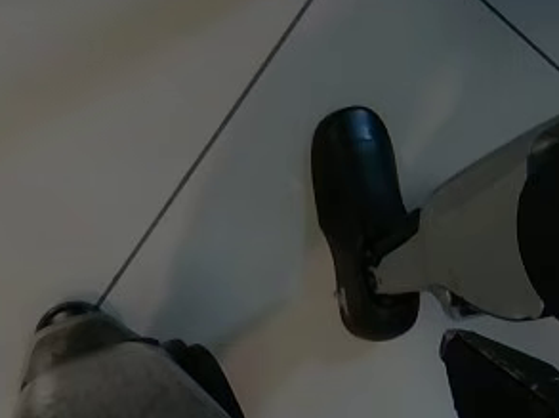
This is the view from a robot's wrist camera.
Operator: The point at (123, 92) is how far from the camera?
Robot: The depth of the point at (123, 92) is 60.4 cm.
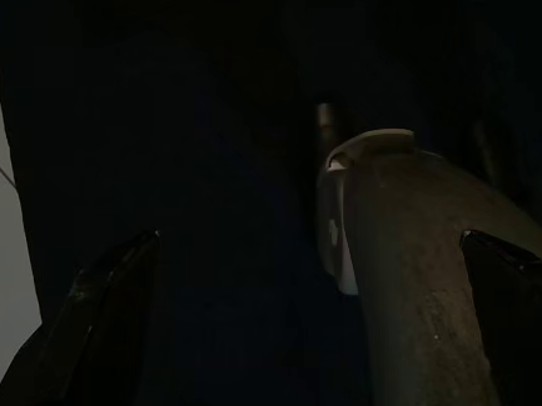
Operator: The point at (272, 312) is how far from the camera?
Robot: The depth of the point at (272, 312) is 69.3 cm.
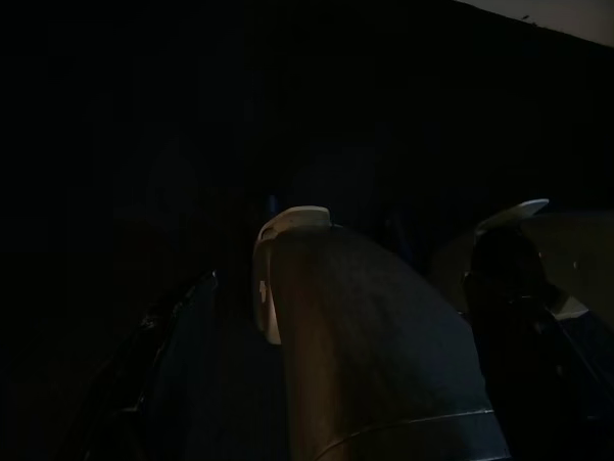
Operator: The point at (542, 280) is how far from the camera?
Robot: The depth of the point at (542, 280) is 32.5 cm.
